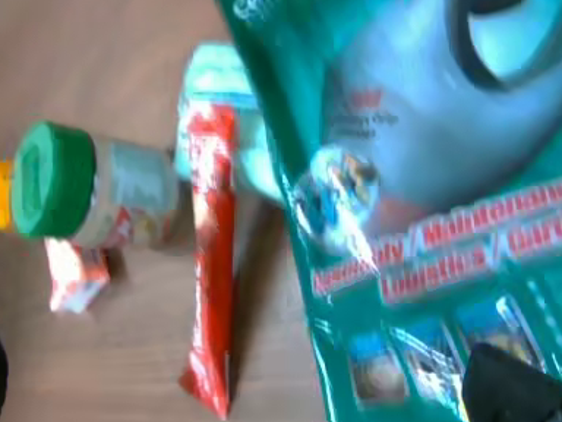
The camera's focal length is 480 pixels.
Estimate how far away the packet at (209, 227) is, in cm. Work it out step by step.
Actual size ≈ 15.3 cm
Edges: (204, 403), (213, 105)
Apparent size = √((213 - 204)² + (403 - 105)²) = 298 px
Distance from the camera = focal length · actual size / apparent size = 480 · 15.3 / 298 = 24.6 cm
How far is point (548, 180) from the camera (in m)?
0.12
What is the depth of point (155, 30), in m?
0.37
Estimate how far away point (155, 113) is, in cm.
34.8
